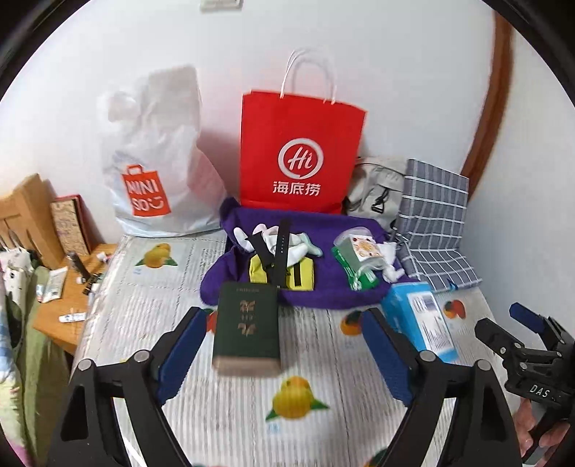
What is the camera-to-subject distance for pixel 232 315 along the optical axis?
25.6 centimetres

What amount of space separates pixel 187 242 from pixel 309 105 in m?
0.35

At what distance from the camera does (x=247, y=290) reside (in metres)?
0.29

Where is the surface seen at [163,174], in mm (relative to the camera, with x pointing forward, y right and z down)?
(303, -193, -96)

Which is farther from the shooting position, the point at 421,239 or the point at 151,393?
the point at 421,239

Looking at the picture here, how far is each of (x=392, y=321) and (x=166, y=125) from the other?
1.550 ft

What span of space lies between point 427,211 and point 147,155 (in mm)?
565

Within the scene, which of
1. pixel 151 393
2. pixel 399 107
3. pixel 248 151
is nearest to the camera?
pixel 151 393

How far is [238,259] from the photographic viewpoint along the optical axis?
1.211 feet

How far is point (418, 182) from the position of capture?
0.41 m

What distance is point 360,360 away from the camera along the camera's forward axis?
286mm

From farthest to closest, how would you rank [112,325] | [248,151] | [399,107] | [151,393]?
1. [399,107]
2. [248,151]
3. [112,325]
4. [151,393]

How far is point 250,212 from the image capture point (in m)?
0.47

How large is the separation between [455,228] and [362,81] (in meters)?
0.46

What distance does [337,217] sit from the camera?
0.49m

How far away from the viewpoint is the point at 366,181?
47.9 cm

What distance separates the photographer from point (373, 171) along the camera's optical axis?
0.46 m

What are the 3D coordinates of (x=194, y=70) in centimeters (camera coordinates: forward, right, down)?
(24.4, -13.4, -24.5)

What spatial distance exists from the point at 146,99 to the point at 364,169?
44.4 cm

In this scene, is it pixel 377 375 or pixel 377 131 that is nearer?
pixel 377 375

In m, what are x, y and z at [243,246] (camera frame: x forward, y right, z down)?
(0.399, -0.080, 0.023)

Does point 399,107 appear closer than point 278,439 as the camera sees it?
No

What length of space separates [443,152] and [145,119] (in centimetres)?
76.1
